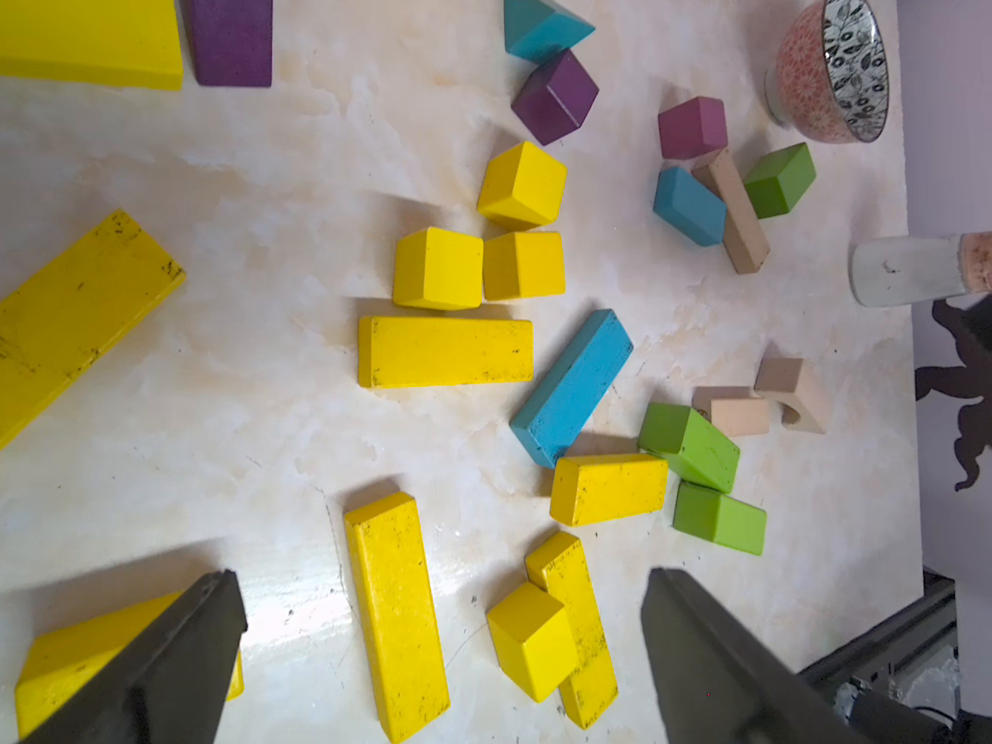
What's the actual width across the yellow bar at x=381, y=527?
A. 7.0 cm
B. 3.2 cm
B

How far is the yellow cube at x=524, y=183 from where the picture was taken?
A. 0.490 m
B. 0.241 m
B

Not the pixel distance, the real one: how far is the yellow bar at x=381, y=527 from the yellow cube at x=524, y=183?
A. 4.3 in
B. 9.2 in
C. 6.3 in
C

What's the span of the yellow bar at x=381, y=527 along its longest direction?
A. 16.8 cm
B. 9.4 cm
B

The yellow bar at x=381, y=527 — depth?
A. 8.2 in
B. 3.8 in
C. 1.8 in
A

